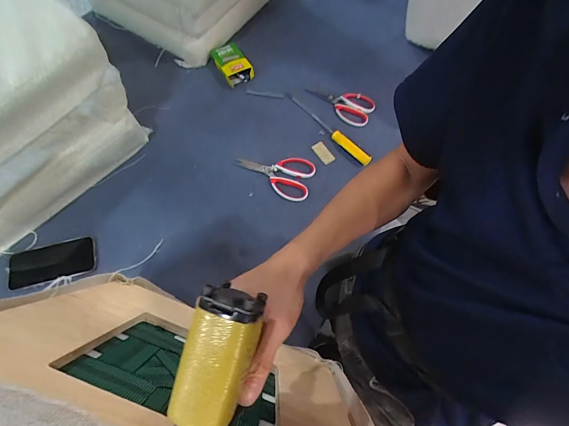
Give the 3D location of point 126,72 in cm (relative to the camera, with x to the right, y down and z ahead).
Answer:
(-45.1, -40.1, 91.8)

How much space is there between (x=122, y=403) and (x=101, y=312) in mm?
197

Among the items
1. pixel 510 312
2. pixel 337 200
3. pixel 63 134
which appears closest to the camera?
pixel 510 312

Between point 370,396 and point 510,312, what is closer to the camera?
point 510,312

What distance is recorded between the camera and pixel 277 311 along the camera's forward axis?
0.859ft

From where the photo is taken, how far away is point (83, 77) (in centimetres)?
62.9

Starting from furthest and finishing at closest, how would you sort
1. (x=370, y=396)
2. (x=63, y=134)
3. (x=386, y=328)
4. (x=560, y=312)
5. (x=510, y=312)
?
1. (x=63, y=134)
2. (x=370, y=396)
3. (x=386, y=328)
4. (x=510, y=312)
5. (x=560, y=312)

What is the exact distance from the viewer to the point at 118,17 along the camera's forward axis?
1.09 metres

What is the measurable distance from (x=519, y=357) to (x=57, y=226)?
803 millimetres

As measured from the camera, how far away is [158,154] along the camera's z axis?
780 millimetres

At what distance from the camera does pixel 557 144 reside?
0.654 ft

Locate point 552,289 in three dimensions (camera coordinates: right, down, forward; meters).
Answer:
(0.184, 0.053, 0.221)

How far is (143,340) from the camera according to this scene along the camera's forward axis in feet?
1.49

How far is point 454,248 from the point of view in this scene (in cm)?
30.8

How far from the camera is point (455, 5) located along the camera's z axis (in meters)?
0.73

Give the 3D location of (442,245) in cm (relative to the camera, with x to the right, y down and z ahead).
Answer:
(16.0, 3.3, 32.7)

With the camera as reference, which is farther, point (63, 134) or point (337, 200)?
point (63, 134)

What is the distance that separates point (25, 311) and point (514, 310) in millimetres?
499

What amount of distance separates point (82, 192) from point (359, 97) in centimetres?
73.9

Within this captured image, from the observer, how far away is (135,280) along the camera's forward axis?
605 millimetres

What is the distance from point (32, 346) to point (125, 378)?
97mm

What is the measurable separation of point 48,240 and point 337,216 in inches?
24.99

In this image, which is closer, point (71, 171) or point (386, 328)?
point (386, 328)
